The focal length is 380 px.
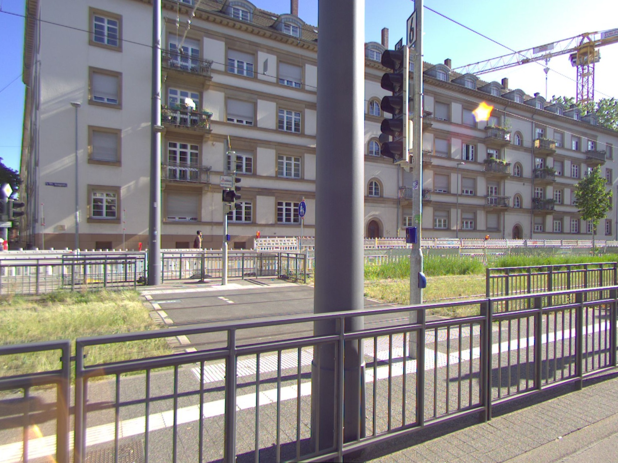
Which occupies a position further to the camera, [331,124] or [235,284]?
[235,284]

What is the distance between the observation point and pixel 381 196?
31015mm

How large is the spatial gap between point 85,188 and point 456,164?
29750 mm

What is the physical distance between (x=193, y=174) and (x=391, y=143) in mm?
22002

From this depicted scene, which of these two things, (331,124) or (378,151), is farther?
(378,151)

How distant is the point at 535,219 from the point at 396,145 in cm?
4401

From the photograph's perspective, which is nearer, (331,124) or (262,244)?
(331,124)

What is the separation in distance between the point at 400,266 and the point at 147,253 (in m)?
9.33

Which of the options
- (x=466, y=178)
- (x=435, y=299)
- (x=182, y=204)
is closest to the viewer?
(x=435, y=299)

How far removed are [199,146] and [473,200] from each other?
25953 millimetres

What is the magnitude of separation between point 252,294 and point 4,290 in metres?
5.55

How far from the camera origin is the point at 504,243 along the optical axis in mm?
24658

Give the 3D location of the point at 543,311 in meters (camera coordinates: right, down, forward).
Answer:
(4.75, 1.55, 7.51)

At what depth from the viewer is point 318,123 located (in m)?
2.52

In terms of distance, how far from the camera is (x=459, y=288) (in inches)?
419

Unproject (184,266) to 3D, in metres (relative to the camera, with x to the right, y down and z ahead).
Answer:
(-4.82, 1.32, 14.90)

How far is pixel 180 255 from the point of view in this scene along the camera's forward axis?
507 inches

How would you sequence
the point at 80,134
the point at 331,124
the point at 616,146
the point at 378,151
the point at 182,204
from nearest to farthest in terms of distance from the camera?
the point at 331,124
the point at 378,151
the point at 80,134
the point at 182,204
the point at 616,146

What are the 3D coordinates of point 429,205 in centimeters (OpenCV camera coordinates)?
(1077, -222, 3360)

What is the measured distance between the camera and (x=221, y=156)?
25047mm

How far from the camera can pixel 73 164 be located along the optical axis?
21101 millimetres

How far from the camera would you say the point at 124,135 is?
22.3 metres

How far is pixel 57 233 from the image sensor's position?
68.4ft
